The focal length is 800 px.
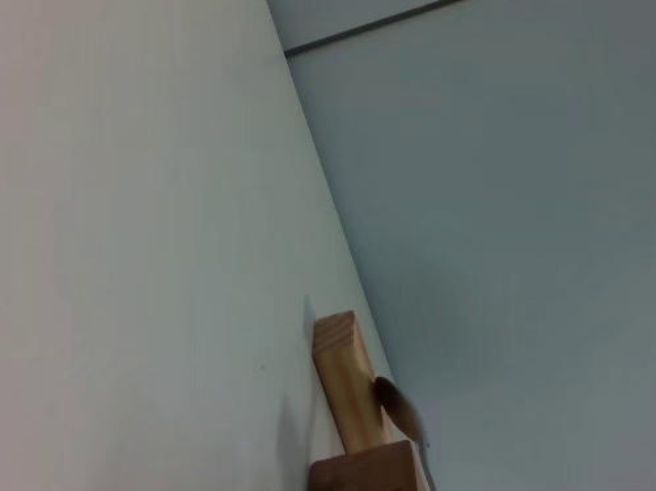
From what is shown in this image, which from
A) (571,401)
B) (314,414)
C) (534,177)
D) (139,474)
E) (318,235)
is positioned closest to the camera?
(139,474)

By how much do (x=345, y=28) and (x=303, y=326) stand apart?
22.7 cm

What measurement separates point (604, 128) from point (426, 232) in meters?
0.118

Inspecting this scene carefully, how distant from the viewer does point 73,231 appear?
4.57 inches

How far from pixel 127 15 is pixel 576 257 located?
389mm

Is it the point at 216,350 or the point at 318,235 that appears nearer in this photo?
the point at 216,350

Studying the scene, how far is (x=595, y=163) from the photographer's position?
18.71 inches

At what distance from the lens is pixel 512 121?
46.4cm

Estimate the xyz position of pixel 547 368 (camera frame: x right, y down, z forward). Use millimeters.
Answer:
(148, 83, 543)

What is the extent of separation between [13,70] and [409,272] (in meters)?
0.412

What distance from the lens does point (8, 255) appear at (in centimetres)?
9.6

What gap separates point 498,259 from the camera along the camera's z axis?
505 mm

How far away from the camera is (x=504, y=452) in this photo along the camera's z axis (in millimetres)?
579

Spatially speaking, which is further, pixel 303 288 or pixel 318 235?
pixel 318 235

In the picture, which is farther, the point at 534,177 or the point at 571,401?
the point at 571,401

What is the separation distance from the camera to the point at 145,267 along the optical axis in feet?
0.461

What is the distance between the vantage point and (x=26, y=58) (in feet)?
0.386

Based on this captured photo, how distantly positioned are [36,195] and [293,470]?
0.119m

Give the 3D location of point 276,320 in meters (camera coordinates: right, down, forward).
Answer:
(-0.015, 0.022, 0.235)

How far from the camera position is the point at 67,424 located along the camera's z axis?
9.9cm

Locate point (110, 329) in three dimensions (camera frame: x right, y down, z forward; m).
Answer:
(-0.033, 0.013, 0.119)

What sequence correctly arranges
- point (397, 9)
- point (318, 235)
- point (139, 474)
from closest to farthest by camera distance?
point (139, 474), point (318, 235), point (397, 9)

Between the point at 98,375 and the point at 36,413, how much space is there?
1.9cm
